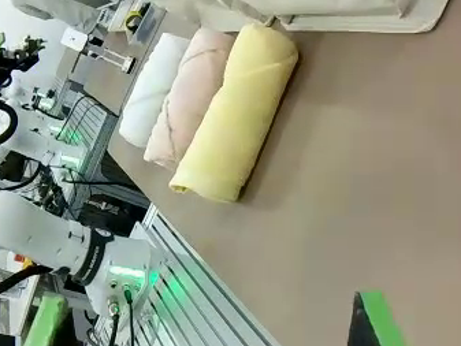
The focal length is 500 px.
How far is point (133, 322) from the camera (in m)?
1.032
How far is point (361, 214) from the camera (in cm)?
42.0
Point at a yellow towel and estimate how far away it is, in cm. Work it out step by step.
Location: (215, 166)
Edges: (201, 196), (278, 31)
Span in the image = √((278 - 201)² + (196 - 31)²) = 182 px
Real span ≈ 21.0 cm
Distance from the camera = focal length × real span / span in the image = 500 × 21.0 / 182 = 57.7 cm
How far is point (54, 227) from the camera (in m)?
0.981
